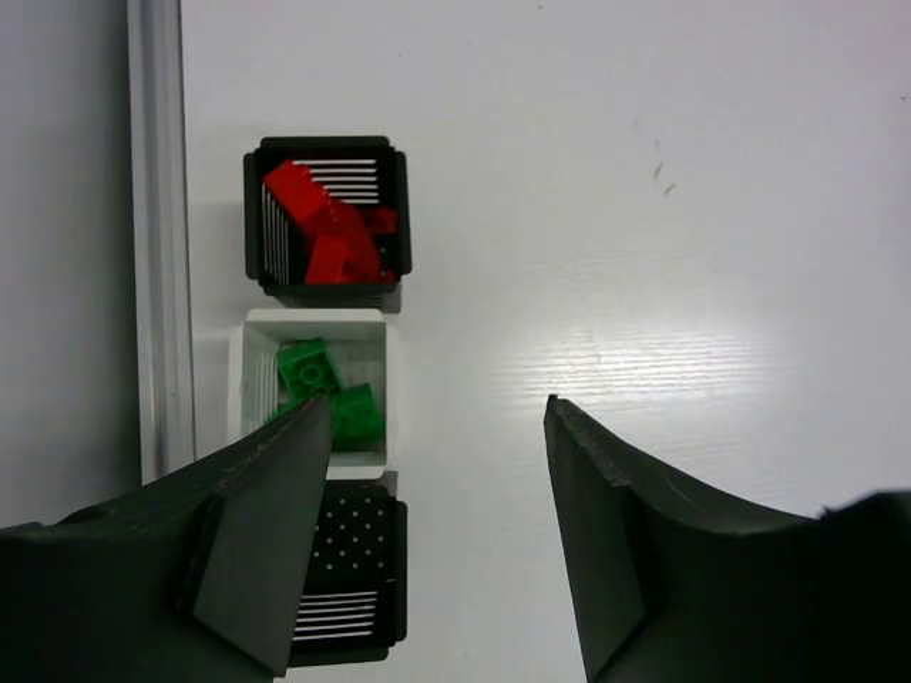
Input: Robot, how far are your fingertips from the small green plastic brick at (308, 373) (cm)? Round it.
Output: 23 cm.
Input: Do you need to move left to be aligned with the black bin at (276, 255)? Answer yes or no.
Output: Yes.
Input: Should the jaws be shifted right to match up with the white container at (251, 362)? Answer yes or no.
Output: No.
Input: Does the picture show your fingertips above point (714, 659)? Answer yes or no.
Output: Yes.
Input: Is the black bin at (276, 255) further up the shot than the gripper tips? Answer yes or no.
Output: Yes.
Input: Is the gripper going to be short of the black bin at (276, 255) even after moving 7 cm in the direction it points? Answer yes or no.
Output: Yes.
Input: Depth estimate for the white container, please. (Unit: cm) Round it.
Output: 30 cm.
